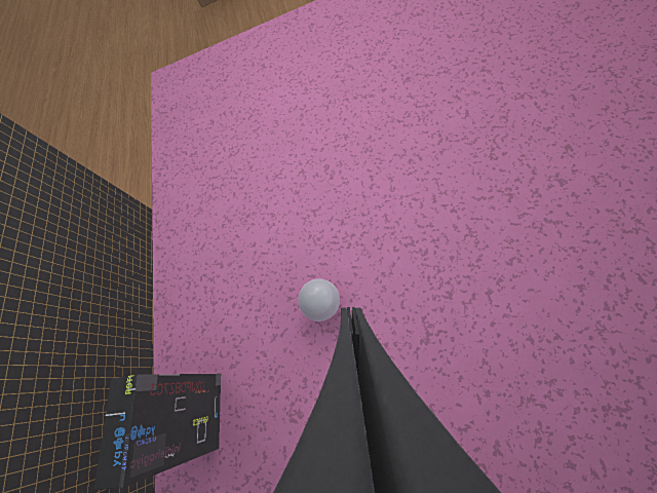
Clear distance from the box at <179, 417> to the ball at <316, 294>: 11.3 cm
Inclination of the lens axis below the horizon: 64 deg
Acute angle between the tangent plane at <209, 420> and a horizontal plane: 90 deg
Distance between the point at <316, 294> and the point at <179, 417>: 15.6 cm
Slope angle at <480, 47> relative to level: 0 deg
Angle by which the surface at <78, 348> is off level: 90 deg
